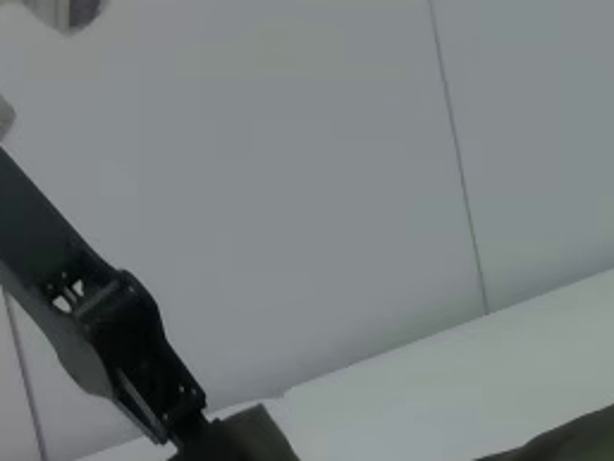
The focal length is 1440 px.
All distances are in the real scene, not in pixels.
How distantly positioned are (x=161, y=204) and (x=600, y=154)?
43.1 centimetres

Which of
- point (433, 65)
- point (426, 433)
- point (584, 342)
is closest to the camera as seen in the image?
point (426, 433)

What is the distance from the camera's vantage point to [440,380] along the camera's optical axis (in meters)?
0.966

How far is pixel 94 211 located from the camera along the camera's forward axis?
39.89 inches

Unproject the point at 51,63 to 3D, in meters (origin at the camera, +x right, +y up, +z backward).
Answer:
(-0.172, 0.113, -1.000)

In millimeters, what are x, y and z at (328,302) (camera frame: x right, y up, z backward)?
(16, -55, -1112)

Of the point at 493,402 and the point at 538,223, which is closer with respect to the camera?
the point at 493,402

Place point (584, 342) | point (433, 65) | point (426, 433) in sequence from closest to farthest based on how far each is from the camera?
1. point (426, 433)
2. point (584, 342)
3. point (433, 65)

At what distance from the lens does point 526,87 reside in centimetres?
122.3

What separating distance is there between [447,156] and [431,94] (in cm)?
5.3

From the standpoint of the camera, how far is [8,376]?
38.42 inches

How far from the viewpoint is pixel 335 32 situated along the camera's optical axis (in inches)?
44.24

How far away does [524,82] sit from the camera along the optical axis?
1224 mm

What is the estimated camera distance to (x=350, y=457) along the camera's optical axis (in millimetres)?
821

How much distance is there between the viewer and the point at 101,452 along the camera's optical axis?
0.980 m

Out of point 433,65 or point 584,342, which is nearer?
point 584,342

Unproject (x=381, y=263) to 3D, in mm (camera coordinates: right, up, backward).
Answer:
(58, -26, -1141)

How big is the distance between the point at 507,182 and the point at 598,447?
51.2 centimetres

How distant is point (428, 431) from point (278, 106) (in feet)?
1.121

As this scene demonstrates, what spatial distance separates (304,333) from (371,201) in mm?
120

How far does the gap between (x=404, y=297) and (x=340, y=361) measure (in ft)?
0.264

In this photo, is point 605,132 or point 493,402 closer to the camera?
point 493,402

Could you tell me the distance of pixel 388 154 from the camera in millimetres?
1148
